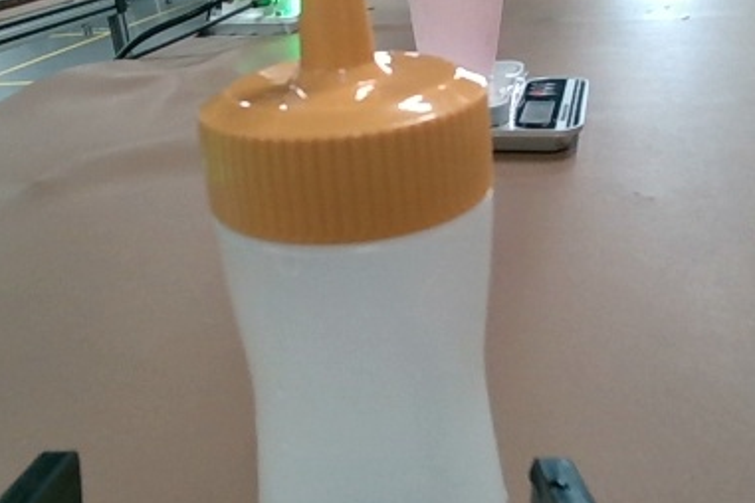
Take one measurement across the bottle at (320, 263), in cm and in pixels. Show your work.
Actual size ~ 4.8 cm
Edge pixels: (224, 271), (490, 249)
Size in the image = sqrt((490 - 224)**2 + (271 - 249)**2) = 267 px
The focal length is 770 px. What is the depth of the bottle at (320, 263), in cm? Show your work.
Depth = focal length * actual size / size in the image = 770 * 4.8 / 267 = 13.8 cm
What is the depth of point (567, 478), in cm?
13.6
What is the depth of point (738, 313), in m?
0.341
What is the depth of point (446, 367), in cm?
13.6
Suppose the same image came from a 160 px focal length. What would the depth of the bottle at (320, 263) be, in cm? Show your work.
Depth = focal length * actual size / size in the image = 160 * 4.8 / 267 = 2.9 cm
